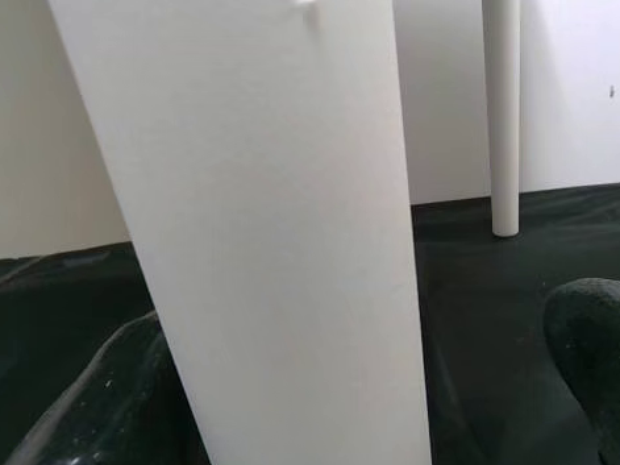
Prompt: How far is point x=603, y=95 from where the picture was taken?
a: 951 mm
b: 1750 mm
c: 517 mm
d: 281 mm
Response: c

Prompt: Give the depth of point x=365, y=455 relative to the camera.
a: 129 mm
b: 70 mm
Response: b

Prompt: Tell me the distance from the viewpoint to point x=616, y=457.
a: 38 mm
b: 69 mm
c: 21 mm
Response: b

Prompt: what is distance of point x=70, y=451 to the camera
a: 96 mm
b: 59 mm
Response: b

Prompt: please estimate depth for point x=375, y=448
a: 71 mm
b: 114 mm
Response: a

Prompt: What's the distance to point x=295, y=295 from the camera position?
a: 196 mm
b: 353 mm
c: 61 mm
d: 109 mm
Response: c

